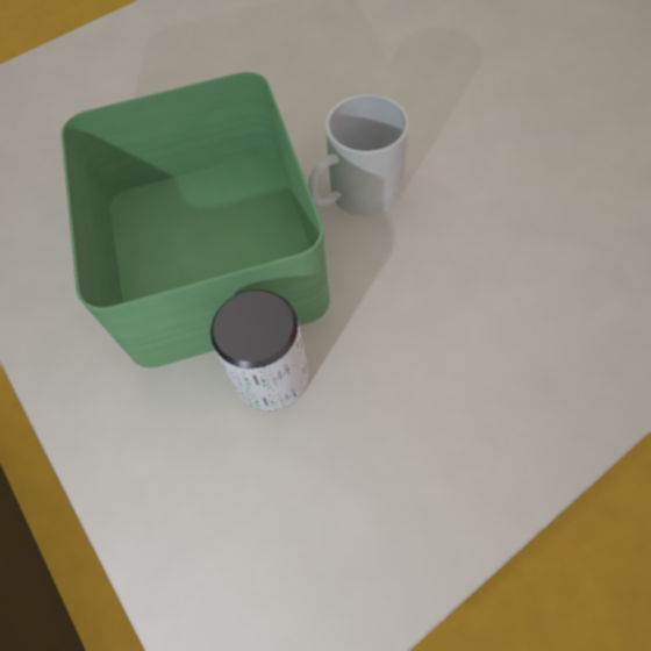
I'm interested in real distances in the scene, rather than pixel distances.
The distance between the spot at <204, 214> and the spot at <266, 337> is 26.5 centimetres.
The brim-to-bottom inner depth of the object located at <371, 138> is 9.3 centimetres.
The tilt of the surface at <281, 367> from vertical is 0°.
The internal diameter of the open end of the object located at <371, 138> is 7.9 centimetres.
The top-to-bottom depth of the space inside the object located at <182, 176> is 11.8 centimetres.
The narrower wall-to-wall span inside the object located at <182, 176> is 21.3 centimetres.
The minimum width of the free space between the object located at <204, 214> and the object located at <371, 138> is 0.8 centimetres.
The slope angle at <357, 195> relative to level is 89°.
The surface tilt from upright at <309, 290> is 0°.
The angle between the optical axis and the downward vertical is 28°.
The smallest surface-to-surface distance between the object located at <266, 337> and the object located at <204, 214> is 1.0 centimetres.
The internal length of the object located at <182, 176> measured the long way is 24.5 centimetres.
